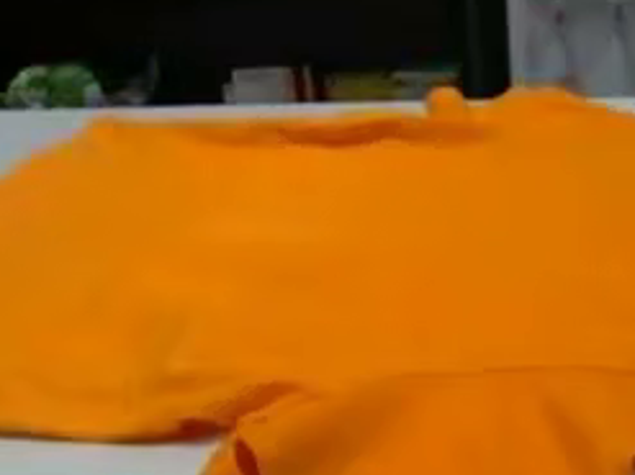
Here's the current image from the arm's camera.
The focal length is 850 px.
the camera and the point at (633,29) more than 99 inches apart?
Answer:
No.
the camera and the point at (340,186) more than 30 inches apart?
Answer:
No.
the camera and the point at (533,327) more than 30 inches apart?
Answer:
No.
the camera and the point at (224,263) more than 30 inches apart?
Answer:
No.
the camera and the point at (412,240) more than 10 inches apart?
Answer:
Yes.
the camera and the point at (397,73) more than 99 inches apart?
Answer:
No.
